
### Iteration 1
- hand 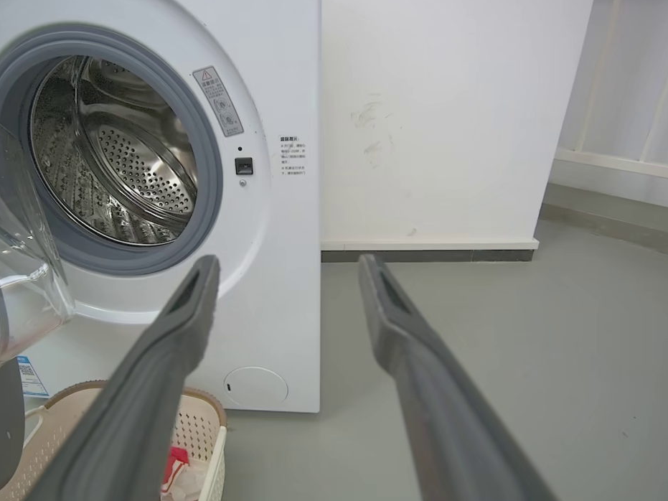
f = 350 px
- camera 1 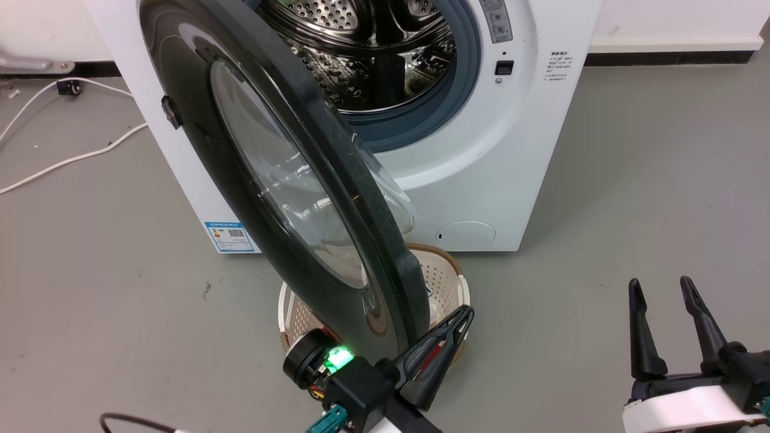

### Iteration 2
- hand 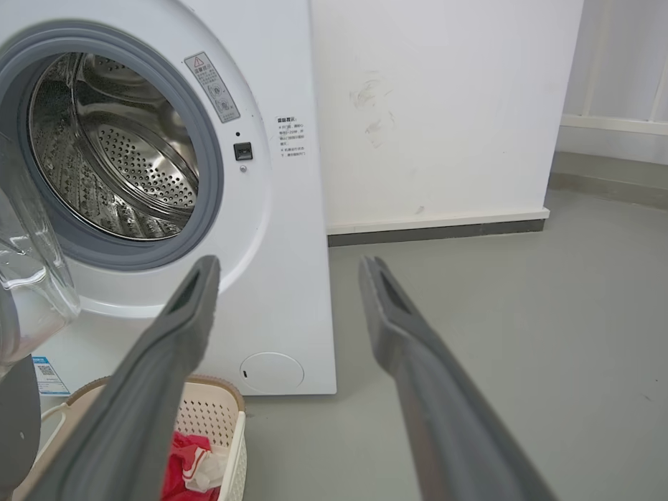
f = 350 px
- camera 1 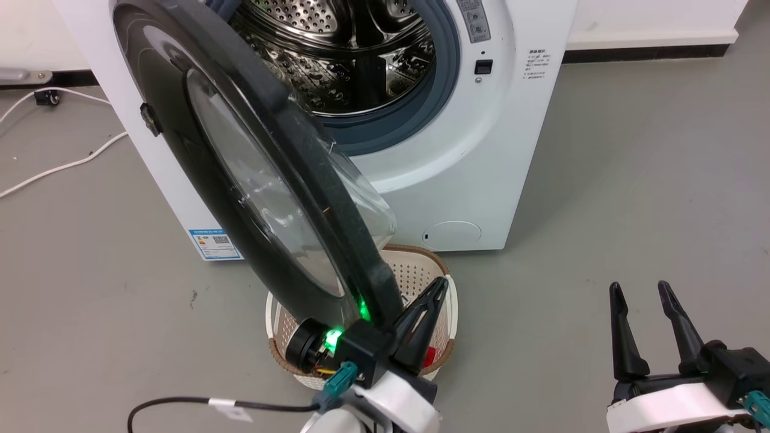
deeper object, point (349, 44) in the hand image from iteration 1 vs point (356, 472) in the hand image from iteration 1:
point (349, 44) in the hand image from iteration 1
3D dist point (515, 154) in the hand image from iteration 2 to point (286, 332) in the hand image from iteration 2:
855mm
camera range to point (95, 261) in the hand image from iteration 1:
499mm
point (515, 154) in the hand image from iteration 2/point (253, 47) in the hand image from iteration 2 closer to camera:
point (253, 47) in the hand image from iteration 2
